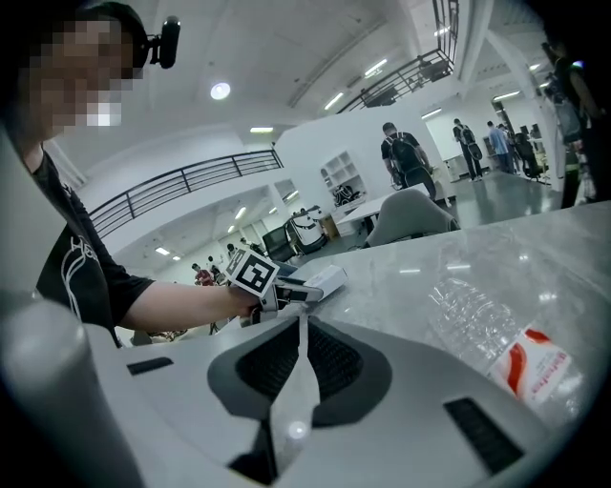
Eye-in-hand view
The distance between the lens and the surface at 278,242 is 2.44 m.
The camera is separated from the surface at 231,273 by 0.23 m.
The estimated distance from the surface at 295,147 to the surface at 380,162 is 2.50 m.
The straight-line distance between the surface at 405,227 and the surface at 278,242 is 1.99 m.
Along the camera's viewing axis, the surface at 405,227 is 0.74 m out.
